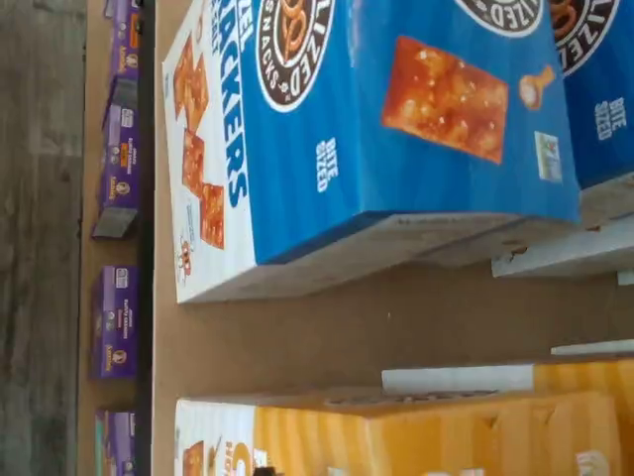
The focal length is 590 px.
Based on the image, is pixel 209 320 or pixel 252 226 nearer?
pixel 252 226

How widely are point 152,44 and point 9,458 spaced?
2.539 ft

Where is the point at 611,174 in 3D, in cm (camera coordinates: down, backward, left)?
(-2.7, -21.8, -10.4)

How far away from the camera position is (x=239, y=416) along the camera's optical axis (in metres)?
0.210

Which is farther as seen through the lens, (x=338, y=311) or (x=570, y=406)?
(x=338, y=311)

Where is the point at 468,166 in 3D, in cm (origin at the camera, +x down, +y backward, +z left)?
(-2.0, -14.8, -3.5)

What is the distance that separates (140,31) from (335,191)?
0.307 meters

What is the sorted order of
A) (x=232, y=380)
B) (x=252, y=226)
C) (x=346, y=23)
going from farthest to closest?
(x=232, y=380) → (x=252, y=226) → (x=346, y=23)

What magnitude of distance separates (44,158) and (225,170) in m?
0.885

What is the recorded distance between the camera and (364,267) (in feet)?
0.801

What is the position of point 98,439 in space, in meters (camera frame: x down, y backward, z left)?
(0.266, -0.841, 0.317)

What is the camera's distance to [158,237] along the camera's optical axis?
333 millimetres

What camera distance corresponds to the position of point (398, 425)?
0.126 metres

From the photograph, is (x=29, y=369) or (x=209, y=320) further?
(x=29, y=369)

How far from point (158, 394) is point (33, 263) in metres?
0.755

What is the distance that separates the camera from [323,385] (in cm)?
35.3

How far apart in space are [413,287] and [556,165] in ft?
0.768

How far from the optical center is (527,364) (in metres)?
0.260

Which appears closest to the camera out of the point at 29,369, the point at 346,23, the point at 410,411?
the point at 410,411

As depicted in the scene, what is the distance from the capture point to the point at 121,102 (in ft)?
2.893

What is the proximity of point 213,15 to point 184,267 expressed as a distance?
12.3 cm

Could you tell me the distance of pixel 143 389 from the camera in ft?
1.128

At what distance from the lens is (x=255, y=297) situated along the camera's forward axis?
322 mm
